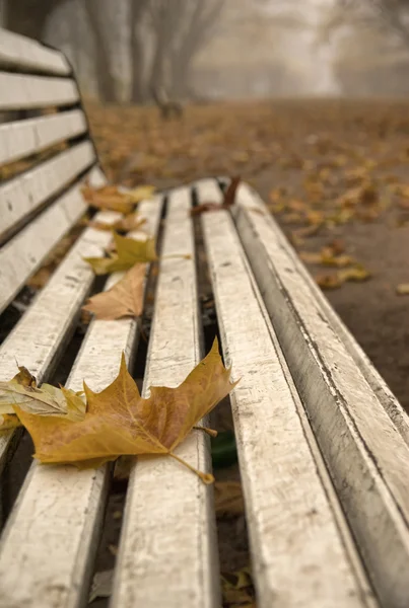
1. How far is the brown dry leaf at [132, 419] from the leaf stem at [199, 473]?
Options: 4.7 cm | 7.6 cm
7.6 cm
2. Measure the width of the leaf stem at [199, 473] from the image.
0.2 cm
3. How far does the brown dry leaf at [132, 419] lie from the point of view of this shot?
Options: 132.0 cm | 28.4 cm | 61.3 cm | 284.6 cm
61.3 cm
